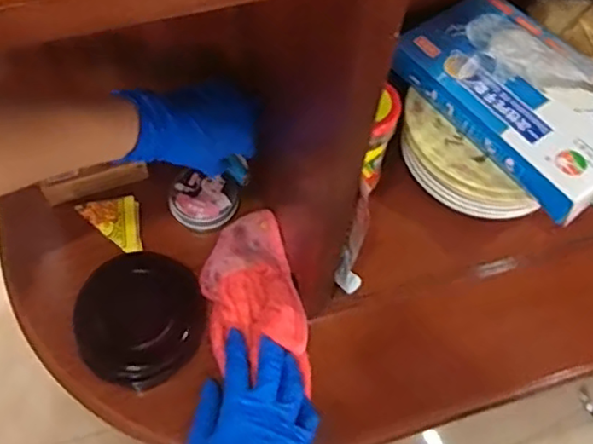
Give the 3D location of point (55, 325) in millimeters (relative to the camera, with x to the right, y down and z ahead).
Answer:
(-226, 93, 581)

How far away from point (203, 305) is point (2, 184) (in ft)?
0.777

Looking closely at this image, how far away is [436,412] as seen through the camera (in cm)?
56.4

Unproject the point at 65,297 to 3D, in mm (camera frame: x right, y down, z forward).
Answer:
(-222, 69, 593)

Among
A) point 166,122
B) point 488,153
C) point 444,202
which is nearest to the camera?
point 166,122

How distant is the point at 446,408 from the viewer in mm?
566

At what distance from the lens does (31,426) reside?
54.38 inches

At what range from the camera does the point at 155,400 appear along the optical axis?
22.26 inches

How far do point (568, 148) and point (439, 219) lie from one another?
142 millimetres

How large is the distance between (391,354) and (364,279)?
72mm

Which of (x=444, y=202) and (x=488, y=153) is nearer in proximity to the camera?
(x=488, y=153)

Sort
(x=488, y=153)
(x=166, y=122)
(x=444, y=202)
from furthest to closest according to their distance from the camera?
(x=444, y=202) → (x=488, y=153) → (x=166, y=122)

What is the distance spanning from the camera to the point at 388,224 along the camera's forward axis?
635 millimetres

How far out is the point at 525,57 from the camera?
0.547m

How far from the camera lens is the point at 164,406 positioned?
1.849 ft

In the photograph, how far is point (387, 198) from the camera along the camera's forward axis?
0.645 meters

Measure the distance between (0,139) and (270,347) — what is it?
288mm

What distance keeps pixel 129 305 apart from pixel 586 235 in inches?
17.51

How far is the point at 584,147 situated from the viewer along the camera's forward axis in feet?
1.746

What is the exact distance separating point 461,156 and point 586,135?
0.102 meters

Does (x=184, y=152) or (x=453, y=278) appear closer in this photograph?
(x=184, y=152)

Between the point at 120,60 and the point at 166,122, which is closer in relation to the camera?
the point at 166,122

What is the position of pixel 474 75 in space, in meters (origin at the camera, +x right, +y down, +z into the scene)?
(0.159, -0.136, 0.564)
